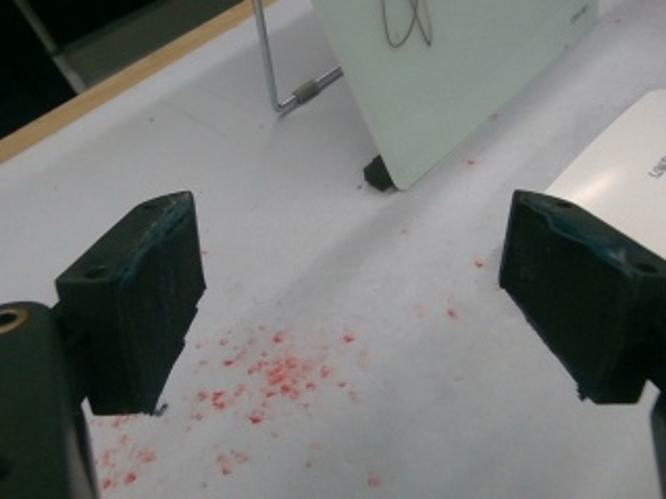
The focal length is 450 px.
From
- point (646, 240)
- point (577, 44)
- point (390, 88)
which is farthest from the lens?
point (577, 44)

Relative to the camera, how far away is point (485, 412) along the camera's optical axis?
0.537 ft

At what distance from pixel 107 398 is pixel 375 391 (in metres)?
0.126

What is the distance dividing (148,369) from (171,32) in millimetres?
1906

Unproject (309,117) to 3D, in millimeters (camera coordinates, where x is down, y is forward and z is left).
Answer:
(-92, 313, 17)

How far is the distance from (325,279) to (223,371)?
2.46 inches

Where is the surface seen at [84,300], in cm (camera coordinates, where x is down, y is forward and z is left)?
(0.7, 6.2, 3.5)

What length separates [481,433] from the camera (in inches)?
6.28

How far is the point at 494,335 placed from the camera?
0.598ft

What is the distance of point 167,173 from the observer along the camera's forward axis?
0.304 m

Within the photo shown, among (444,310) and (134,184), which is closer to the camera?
(444,310)

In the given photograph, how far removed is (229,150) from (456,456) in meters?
0.234

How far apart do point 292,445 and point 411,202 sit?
0.134 m

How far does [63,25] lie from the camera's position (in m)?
1.400

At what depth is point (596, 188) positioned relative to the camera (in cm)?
18.6

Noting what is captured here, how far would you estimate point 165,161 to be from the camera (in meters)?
0.314

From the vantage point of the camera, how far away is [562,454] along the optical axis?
15.0 cm

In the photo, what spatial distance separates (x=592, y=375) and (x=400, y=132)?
0.602ft

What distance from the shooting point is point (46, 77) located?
55.85 inches

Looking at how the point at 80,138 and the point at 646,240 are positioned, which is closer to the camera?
the point at 646,240

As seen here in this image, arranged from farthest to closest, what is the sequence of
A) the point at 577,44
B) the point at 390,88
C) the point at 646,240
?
the point at 577,44
the point at 390,88
the point at 646,240

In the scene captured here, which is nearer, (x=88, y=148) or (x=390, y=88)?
(x=390, y=88)

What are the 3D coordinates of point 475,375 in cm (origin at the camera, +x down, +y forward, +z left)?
(4.8, 17.3, -5.5)
